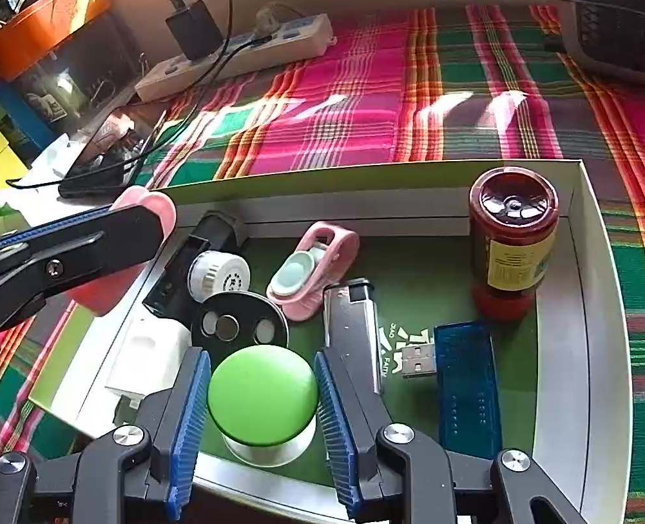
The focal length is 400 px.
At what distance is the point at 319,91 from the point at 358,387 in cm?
28.1

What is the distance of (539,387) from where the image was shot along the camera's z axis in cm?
13.0

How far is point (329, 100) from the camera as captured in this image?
304 millimetres

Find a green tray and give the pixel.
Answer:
[596,343]

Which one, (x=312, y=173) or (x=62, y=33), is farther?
(x=62, y=33)

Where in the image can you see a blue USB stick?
(464,382)

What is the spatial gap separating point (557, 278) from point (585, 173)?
0.154ft

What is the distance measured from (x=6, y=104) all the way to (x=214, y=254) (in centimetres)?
54.3

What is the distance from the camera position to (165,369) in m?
0.16

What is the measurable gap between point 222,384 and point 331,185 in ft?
0.38

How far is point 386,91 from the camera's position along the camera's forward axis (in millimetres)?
289

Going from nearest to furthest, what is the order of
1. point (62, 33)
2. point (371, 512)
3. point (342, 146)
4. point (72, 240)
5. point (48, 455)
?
point (371, 512)
point (72, 240)
point (48, 455)
point (342, 146)
point (62, 33)

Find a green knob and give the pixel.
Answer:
(264, 392)

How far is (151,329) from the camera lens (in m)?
0.17

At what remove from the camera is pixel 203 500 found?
0.14 meters

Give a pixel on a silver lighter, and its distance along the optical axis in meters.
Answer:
[351,324], 0.159 meters

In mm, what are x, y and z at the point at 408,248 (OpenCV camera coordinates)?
(41, -6, 188)

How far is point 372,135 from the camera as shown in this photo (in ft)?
0.84

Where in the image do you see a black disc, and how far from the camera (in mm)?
(238, 324), 155 mm

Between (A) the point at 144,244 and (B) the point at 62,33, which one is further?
(B) the point at 62,33

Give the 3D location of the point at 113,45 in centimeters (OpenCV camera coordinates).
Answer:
(-33.5, -36.7, 52.2)

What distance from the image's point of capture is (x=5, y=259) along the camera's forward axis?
0.235ft

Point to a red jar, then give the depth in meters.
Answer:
(512,240), 0.112 meters
